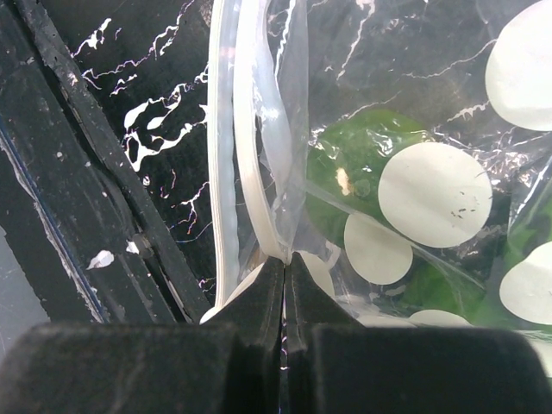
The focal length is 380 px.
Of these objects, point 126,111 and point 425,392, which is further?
point 126,111

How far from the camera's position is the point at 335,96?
0.221m

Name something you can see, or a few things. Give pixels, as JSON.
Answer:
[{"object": "clear dotted zip-top bag", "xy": [441, 191]}]

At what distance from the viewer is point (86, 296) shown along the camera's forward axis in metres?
0.311

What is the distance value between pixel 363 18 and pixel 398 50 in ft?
0.090

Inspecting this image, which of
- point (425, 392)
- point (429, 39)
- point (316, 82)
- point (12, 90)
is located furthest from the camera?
point (12, 90)

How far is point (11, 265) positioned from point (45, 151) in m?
0.111

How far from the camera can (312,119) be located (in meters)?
0.228

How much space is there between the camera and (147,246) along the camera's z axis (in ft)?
0.949

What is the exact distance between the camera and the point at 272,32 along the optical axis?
0.233 metres

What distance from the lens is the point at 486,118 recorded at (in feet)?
0.631

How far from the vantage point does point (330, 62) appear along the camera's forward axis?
0.720 feet

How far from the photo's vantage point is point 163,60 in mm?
259

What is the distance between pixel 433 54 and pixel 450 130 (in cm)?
4.2

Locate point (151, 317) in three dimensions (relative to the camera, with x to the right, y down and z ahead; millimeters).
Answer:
(-98, 87, 297)

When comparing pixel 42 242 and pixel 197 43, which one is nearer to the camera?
pixel 197 43

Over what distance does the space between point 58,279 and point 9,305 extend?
0.071 metres

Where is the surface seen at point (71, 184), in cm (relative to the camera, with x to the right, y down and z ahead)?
(-16.5, -1.8, 30.6)
